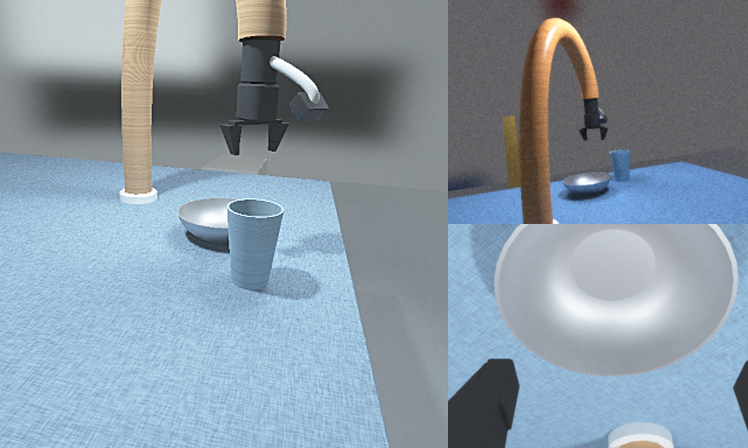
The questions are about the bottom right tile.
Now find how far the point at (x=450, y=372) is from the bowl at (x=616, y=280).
Straight line: 22.3 cm.

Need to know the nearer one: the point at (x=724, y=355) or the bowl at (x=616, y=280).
The bowl at (x=616, y=280).

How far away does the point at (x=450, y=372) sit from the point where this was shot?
Maybe 38.4 cm.

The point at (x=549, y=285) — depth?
Maybe 28.2 cm.

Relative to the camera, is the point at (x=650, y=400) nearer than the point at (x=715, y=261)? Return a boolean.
False

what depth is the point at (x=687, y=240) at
It's 24.5 cm away.

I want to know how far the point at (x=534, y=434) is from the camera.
Roughly 48.6 cm from the viewpoint.

